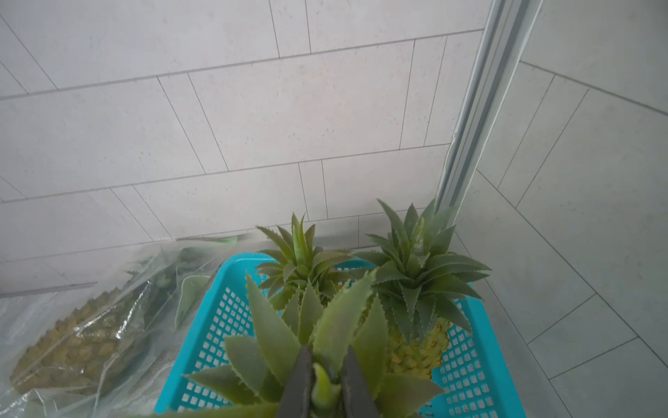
Seen from the camera, of pixel (128, 179) and pixel (548, 398) the further one is pixel (128, 179).
The distance separating the blue basket @ (217, 307) and pixel (327, 112) is roughly 12 inches.
In this photo, of pixel (473, 332) and pixel (327, 112), the one closer to the camera is pixel (473, 332).
From the viewpoint of this photo, the blue basket @ (217, 307) is 13 inches away.
